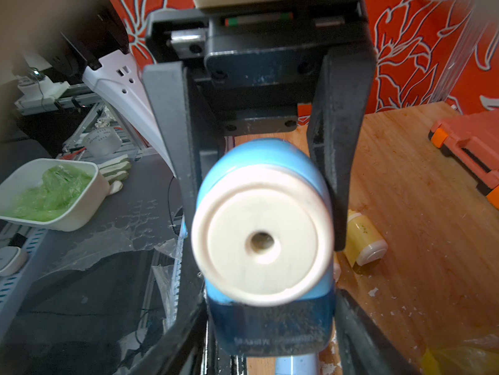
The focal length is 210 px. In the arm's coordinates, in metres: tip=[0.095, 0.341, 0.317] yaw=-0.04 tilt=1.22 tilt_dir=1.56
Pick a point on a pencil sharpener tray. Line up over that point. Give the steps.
Pencil sharpener tray: pixel (272, 328)
Where the gripper would land: (271, 302)
Offset right in the picture ≈ 0.000 m
Offset up in the picture ≈ -0.011 m
Picture right, in the arm's axes = (cos(yaw), sin(yaw)) = (cos(-0.04), sin(-0.04)) = (0.999, -0.040)
Picture up, in the arm's axes = (-sin(yaw), cos(yaw)) = (0.040, 0.999)
Move = offset right × picture right + offset up × picture up = 0.000 × (0.999, -0.040) + (-0.011) × (0.040, 0.999) = (0.000, -0.011) m
New position = tip + move = (0.095, 0.341) + (0.000, -0.011) = (0.095, 0.330) m
Distance to move = √(0.000² + (-0.011)²) = 0.011 m
Already lined up (within 0.02 m)? 0.011 < 0.02, so yes
